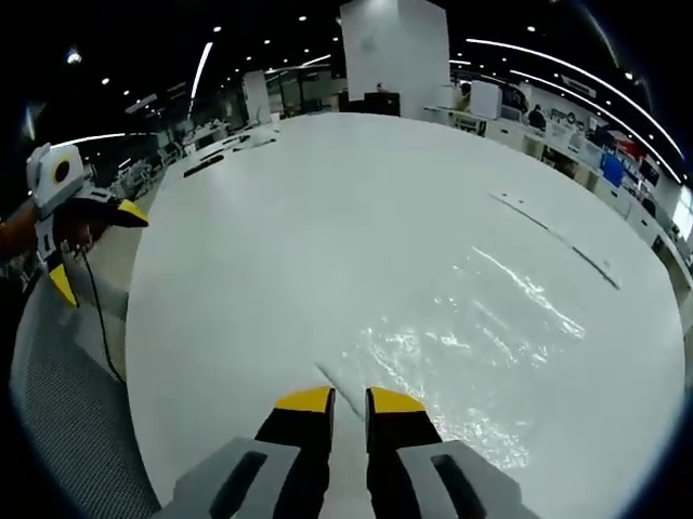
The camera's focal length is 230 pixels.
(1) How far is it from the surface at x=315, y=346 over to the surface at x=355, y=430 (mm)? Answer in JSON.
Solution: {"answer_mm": 73}
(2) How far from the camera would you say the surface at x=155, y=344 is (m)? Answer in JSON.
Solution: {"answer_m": 0.174}
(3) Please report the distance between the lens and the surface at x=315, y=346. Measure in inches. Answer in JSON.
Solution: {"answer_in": 6.8}
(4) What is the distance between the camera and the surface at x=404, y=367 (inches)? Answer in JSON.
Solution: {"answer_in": 6.1}
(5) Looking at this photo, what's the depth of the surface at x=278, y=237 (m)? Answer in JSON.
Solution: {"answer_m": 0.278}
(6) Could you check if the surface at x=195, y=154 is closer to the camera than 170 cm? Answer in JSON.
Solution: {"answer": true}
